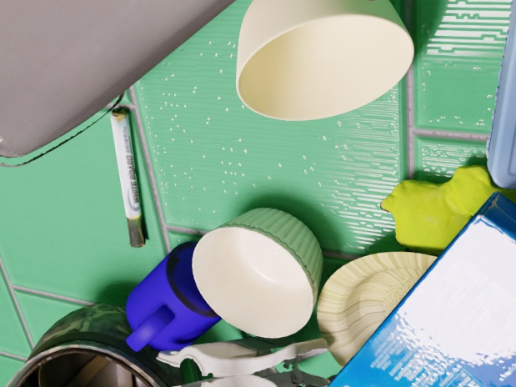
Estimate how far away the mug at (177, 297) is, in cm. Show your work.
Edges: (179, 245), (178, 350)
Actual span parallel to the image plane ≈ 9.9 cm
Apparent span = √((179 - 178)² + (350 - 245)²) = 105 px
Focal length ≈ 760 px
Depth = focal length × actual span / apparent span = 760 × 9.9 / 105 = 71.7 cm
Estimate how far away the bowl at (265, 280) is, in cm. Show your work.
Edges: (192, 272), (322, 272)
Actual span parallel to the image plane ≈ 11.4 cm
Apparent span = 322 - 192 = 130 px
Depth = focal length × actual span / apparent span = 760 × 11.4 / 130 = 66.6 cm
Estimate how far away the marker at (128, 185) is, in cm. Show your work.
Edges: (118, 106), (137, 247)
Actual span parallel to the image plane ≈ 13.4 cm
Apparent span = √((137 - 118)² + (247 - 106)²) = 142 px
Depth = focal length × actual span / apparent span = 760 × 13.4 / 142 = 71.7 cm
